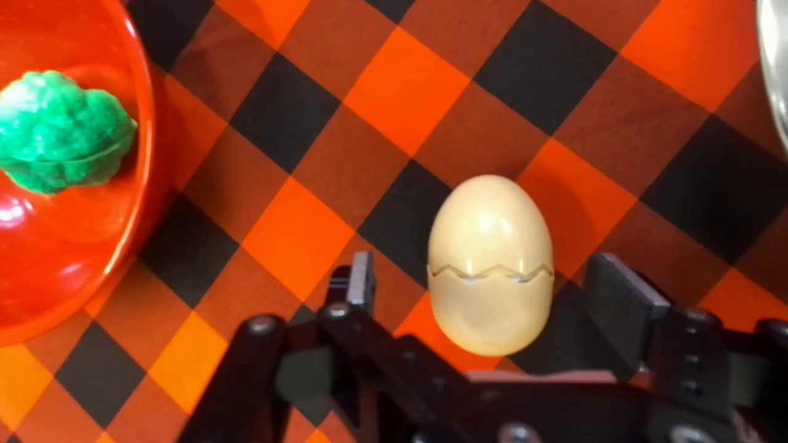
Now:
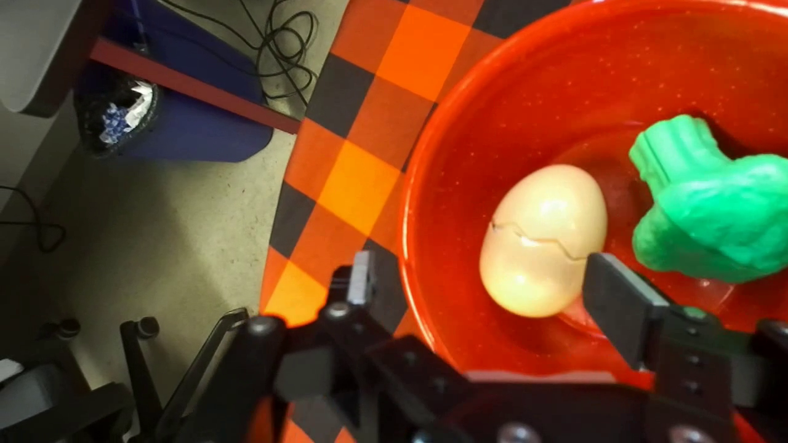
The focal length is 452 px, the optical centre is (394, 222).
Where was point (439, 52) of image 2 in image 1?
out of view
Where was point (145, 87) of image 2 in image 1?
out of view
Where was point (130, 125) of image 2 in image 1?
out of view
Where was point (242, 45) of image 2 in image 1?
out of view
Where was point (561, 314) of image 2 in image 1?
[44, 221]
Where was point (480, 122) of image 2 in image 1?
out of view
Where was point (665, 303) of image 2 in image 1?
on the gripper
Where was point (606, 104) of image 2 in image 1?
[79, 36]
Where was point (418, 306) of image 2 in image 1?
out of view
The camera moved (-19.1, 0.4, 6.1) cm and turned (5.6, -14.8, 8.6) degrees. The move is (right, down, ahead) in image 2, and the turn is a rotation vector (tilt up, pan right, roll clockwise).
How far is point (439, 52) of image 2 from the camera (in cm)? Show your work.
Same point in image 1: out of view, so can't triangulate
Depth ≈ 24.7 cm
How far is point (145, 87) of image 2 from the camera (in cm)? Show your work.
Same point in image 1: out of view, so can't triangulate
Depth ≈ 95.2 cm
